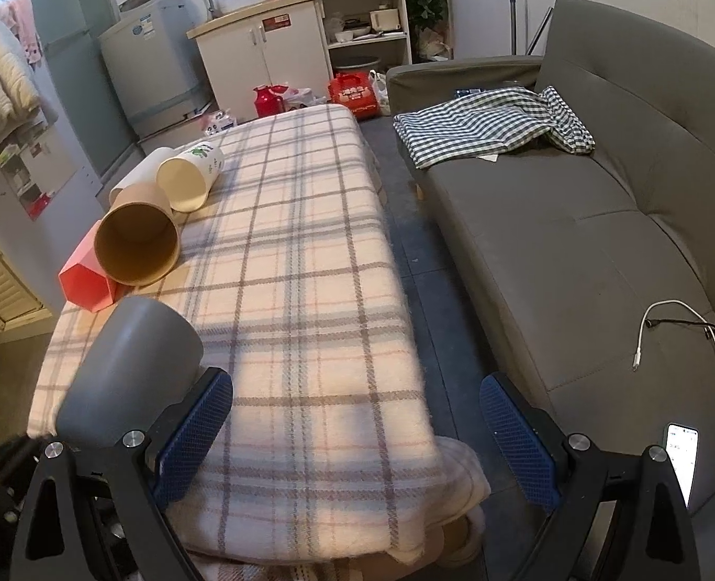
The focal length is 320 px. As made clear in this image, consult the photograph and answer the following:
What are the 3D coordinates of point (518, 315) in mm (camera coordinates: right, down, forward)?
(236, 38, 430)

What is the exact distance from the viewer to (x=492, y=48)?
1.15 metres

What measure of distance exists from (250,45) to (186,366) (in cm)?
189.1

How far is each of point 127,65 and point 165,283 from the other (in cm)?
191.9

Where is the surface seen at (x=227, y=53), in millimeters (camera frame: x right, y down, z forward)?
(-735, -1335, 1345)

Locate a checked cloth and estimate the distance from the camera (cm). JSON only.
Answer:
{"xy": [493, 124], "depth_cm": 69.6}

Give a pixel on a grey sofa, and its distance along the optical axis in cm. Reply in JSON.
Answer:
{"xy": [593, 224], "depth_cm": 50.5}

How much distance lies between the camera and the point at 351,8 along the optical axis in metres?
1.39

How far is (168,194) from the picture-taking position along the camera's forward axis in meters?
0.32

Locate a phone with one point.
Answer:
(682, 459)

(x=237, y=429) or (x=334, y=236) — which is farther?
(x=334, y=236)

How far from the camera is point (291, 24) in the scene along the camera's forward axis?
1.29m

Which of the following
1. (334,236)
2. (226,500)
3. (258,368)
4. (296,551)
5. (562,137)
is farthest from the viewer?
(562,137)

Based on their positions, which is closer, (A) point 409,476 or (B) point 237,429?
(A) point 409,476

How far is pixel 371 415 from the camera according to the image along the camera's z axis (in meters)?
0.17

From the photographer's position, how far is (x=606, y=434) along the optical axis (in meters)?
0.29

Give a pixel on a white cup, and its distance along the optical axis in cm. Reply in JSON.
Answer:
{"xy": [190, 182], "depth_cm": 32.0}

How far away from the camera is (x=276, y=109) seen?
140.4 cm

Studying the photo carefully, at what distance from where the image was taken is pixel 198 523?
13.6 centimetres

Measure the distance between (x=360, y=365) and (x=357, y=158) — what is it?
0.25 m

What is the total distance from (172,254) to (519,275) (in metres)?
0.48
